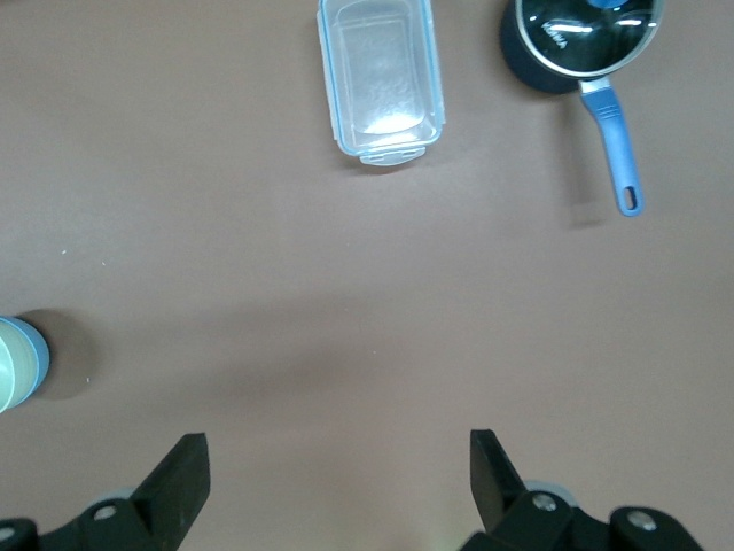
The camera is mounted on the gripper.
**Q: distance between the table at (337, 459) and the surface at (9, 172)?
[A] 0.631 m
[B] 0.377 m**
A

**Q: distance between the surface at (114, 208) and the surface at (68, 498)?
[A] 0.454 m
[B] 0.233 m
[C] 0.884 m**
A

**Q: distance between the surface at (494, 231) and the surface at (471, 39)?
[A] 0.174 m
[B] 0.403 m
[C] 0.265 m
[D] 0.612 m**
C

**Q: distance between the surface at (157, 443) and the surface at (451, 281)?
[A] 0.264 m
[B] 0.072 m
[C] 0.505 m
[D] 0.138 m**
C

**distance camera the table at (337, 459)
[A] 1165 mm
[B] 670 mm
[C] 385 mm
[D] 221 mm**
B

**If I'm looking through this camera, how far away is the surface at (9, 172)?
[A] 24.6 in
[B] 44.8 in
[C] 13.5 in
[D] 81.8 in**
A

